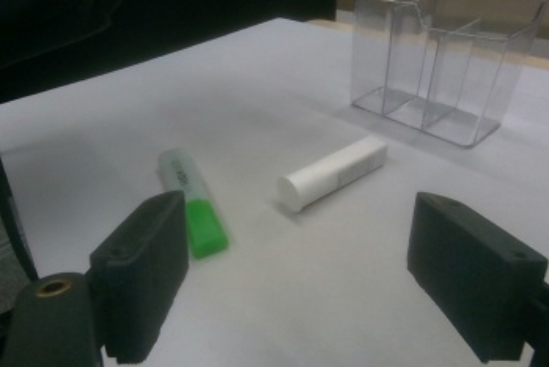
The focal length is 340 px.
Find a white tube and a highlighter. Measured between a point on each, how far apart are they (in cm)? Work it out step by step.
White tube: pixel (345, 166), depth ≈ 24.3 cm
Highlighter: pixel (180, 175), depth ≈ 26.4 cm
Gap in the image plane ≈ 12.3 cm
Depth gap = 26.4 - 24.3 = 2.1 cm
Straight-line distance = √(gap in the image plane² + depth gap²) = √(12.3² + 2.1²) = 12.5 cm
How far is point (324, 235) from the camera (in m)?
0.221
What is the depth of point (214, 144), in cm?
32.1
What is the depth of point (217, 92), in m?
0.409
